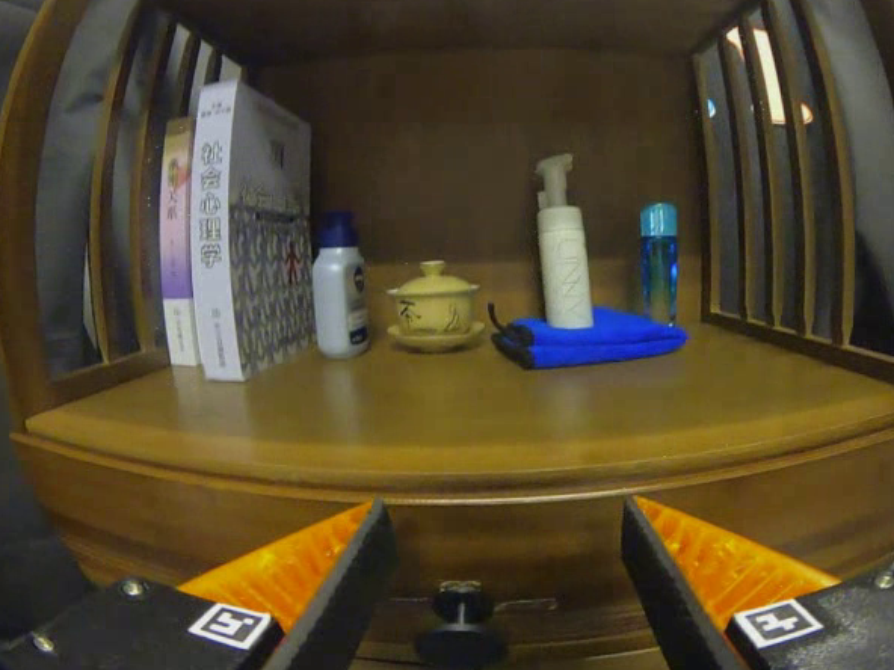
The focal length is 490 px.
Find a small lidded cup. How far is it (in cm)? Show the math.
Location: (434, 310)
Edges: (394, 307), (477, 307)
Size in pixels = 477 - 394 = 83 px
True size ≈ 7.5 cm
Depth = focal length · true size / size in pixels = 490 · 7.5 / 83 = 44.3 cm
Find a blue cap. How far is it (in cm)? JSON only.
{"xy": [339, 230], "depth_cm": 44.9}
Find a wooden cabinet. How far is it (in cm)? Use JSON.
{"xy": [493, 187], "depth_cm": 55.8}
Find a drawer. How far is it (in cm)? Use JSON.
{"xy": [508, 560], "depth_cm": 16.0}
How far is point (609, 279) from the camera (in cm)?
57.4
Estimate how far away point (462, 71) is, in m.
0.55
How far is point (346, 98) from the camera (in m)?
0.54
